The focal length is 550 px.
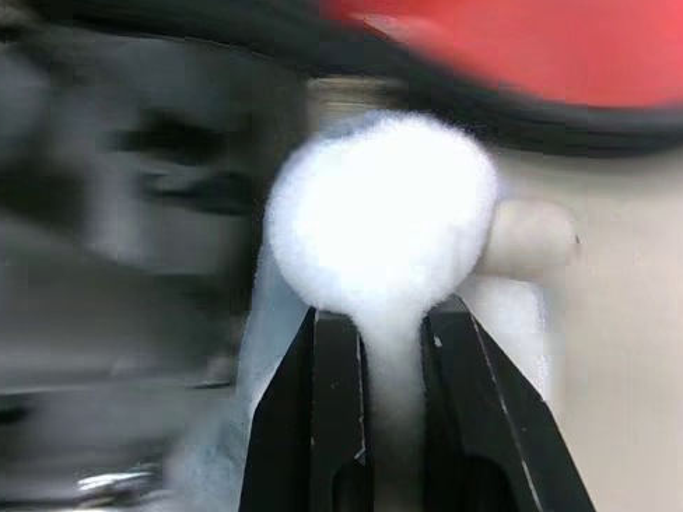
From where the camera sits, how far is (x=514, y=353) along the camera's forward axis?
9.5 cm

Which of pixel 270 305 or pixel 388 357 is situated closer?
pixel 388 357

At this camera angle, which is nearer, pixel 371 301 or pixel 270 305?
pixel 371 301

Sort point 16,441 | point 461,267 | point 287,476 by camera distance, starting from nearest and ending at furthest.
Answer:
1. point 287,476
2. point 461,267
3. point 16,441

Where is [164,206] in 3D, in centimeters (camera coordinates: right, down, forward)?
(-26.0, -7.3, 80.0)

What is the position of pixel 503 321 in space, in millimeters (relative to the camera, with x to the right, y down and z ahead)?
(28, 11, 96)

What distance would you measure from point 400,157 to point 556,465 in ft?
0.158

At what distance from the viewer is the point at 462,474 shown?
2.49 inches

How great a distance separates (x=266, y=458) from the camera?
63 mm

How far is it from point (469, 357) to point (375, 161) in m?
0.033

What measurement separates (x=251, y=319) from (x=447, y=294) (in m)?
0.044

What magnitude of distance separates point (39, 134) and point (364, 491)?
0.908 metres

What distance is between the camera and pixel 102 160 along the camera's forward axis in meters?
0.795

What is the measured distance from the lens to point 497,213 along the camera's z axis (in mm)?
95

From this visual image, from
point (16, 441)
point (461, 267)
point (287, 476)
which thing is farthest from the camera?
point (16, 441)

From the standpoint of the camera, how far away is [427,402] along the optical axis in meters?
0.076

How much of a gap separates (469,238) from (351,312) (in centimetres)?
2.2

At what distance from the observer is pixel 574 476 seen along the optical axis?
6.3 centimetres

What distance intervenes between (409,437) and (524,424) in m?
0.017

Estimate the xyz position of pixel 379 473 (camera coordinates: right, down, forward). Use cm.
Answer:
(0.5, 3.0, 7.6)

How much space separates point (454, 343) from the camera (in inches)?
2.96

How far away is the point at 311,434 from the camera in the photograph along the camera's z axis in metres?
0.064

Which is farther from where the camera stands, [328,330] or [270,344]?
[270,344]
